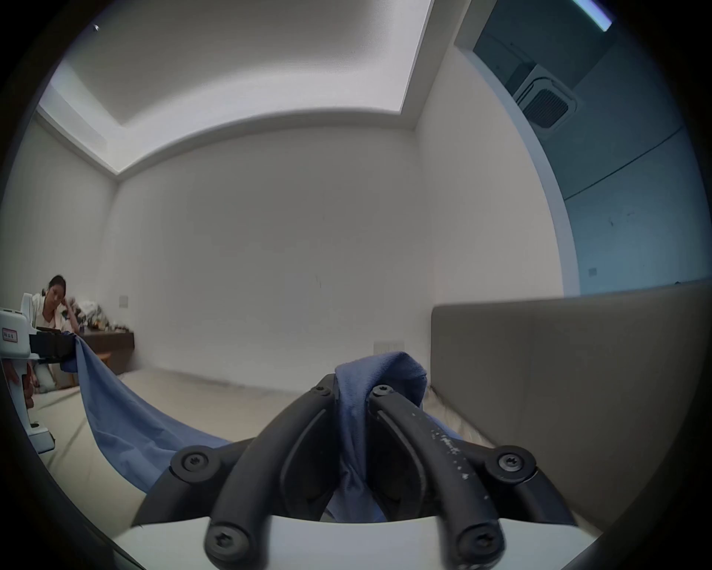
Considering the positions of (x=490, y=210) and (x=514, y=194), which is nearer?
(x=514, y=194)

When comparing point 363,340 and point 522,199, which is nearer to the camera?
point 522,199

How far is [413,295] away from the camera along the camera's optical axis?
3.927ft

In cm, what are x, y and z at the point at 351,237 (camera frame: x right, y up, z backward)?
(-2.7, 28.4, -121.8)

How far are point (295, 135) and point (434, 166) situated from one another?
3.416 ft

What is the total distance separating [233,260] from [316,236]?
1.793 feet

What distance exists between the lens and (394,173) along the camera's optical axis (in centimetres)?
128.6

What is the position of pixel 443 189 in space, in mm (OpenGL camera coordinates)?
(490, 536, -1039)

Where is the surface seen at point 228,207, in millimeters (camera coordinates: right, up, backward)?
(-868, 527, -1203)

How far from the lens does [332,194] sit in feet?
4.09

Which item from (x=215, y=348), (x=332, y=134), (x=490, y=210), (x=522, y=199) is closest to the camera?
(x=522, y=199)

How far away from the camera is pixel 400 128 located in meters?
1.35

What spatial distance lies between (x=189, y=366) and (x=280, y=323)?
78.2 centimetres

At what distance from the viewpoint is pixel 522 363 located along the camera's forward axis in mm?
428

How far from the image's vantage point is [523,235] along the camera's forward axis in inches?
20.12

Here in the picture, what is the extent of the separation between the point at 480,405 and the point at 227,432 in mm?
956

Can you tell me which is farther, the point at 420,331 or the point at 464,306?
the point at 420,331

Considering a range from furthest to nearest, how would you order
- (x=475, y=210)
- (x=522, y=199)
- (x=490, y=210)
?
(x=475, y=210) → (x=490, y=210) → (x=522, y=199)

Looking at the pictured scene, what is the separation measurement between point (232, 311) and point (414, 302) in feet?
3.58

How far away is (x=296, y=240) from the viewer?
3.937 feet

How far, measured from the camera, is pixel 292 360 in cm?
112.3

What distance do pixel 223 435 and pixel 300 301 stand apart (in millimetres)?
790

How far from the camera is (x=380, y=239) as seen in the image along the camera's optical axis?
1.23 metres
